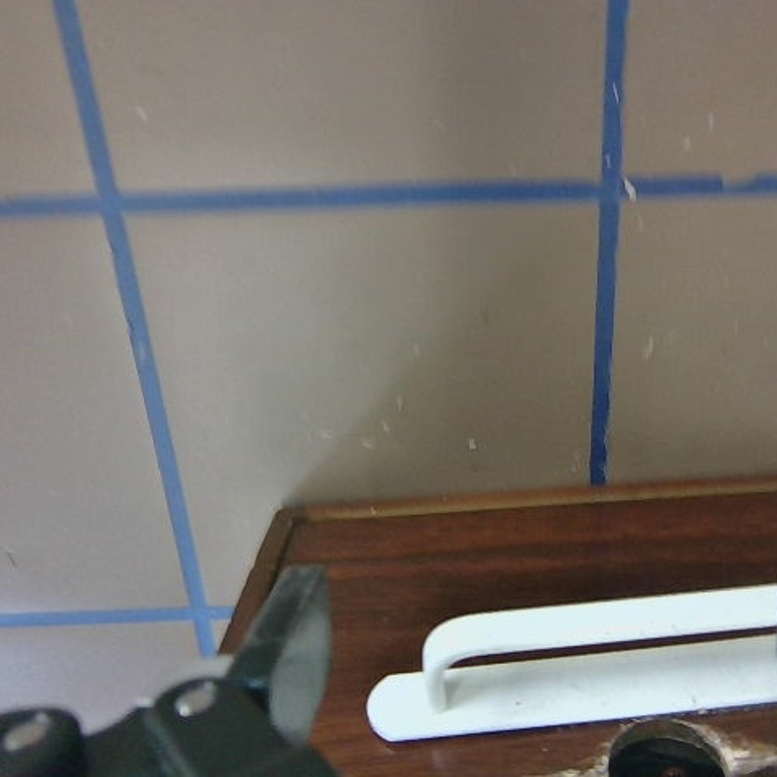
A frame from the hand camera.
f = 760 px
the white bar handle at x=640, y=619 depth from viewpoint:
301 mm.
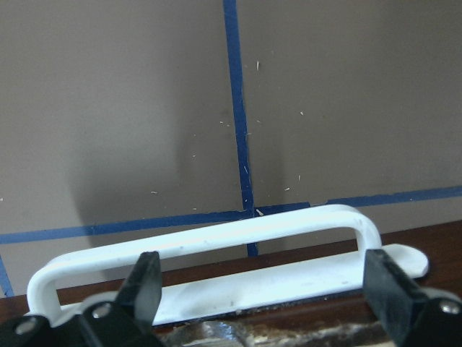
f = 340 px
the white bar handle at x=310, y=220 depth from viewpoint:
162 mm.
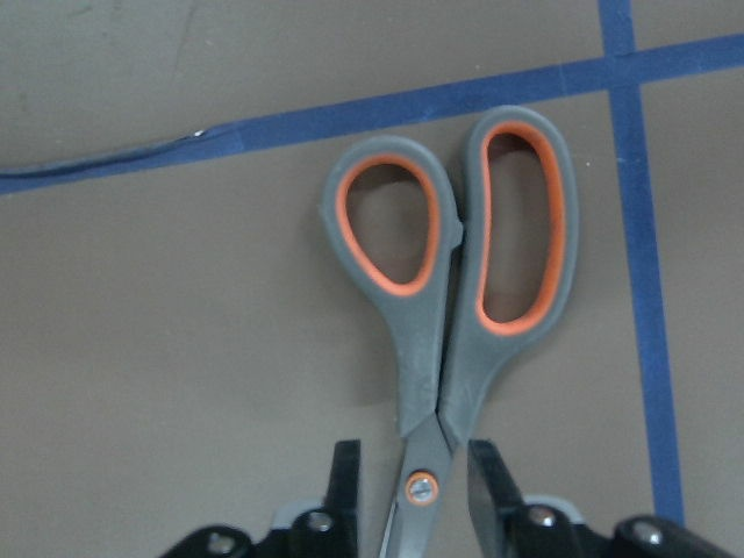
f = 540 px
the handle at x=484, y=342 depth from viewpoint:
166 mm.
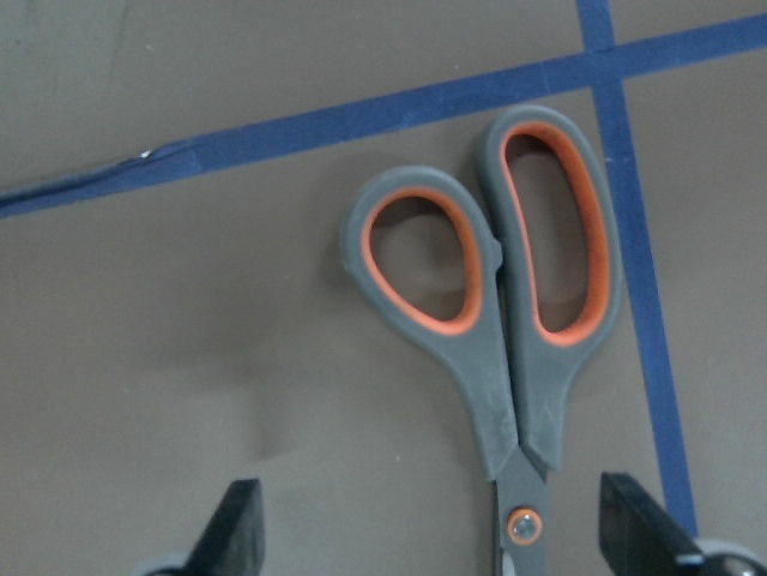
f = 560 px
the handle at x=547, y=359 depth from viewpoint:
160 mm.
